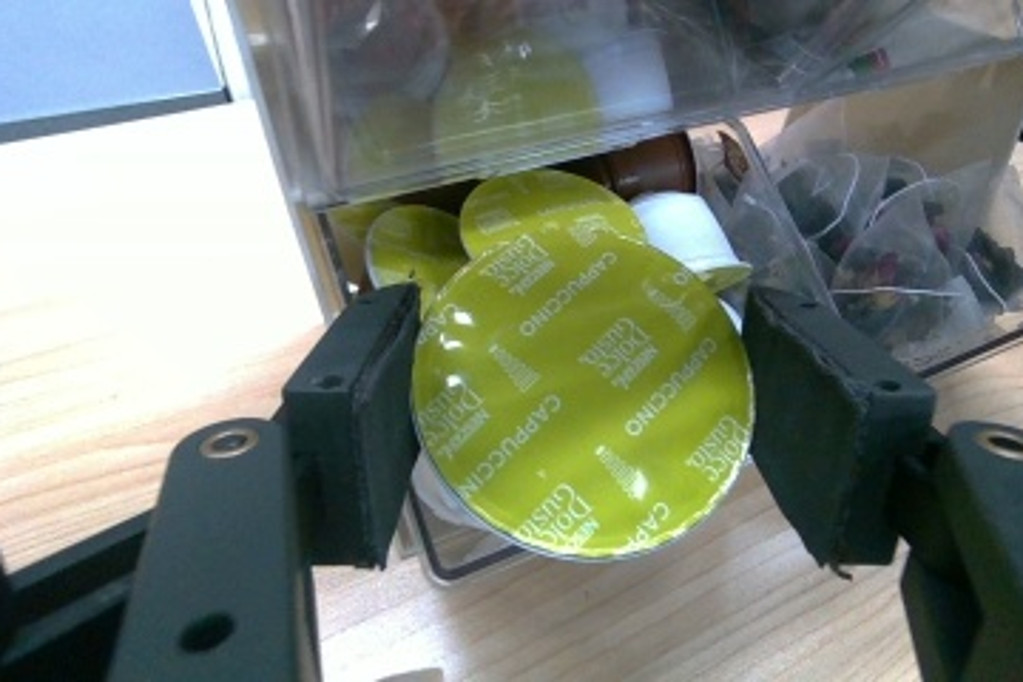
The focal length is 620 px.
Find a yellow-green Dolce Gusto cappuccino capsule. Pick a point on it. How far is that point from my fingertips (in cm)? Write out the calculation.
Where the fingertips would meet: at (570, 314), depth ≈ 10.8 cm
Yellow-green Dolce Gusto cappuccino capsule: at (578, 390), depth ≈ 8.5 cm
Forward = object depth - fingertip depth = 8.5 - 10.8 = -2.3 cm
Right of the fingertips ≈ 0.0 cm
Down from the fingertips ≈ 1.1 cm
Distance = sqrt(forward^2 + right^2 + down^2) = sqrt((-2.3)^2 + 0.0^2 + 1.1^2) = 2.5 cm
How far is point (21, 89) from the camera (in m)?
1.31
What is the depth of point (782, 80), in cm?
16.8
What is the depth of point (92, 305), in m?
0.29
